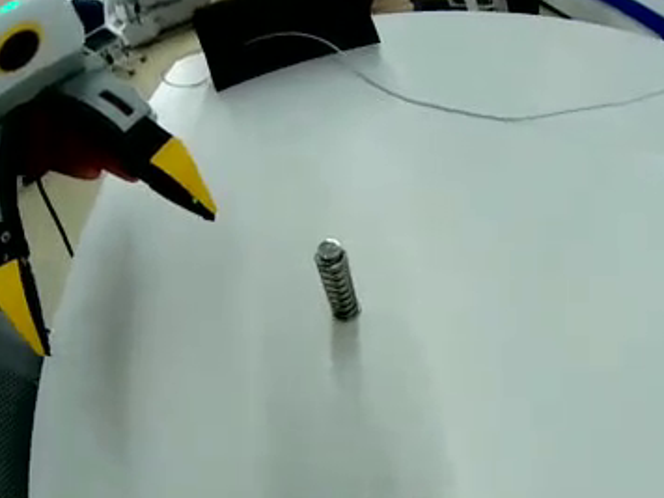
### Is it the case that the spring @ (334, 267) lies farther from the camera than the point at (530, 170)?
No.

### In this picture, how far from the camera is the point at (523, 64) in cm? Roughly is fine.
Roughly 42 centimeters.

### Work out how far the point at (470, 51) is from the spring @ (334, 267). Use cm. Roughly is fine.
Roughly 42 centimeters.

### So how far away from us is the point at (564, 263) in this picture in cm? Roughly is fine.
Roughly 22 centimeters.

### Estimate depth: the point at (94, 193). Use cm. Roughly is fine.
Roughly 187 centimeters.

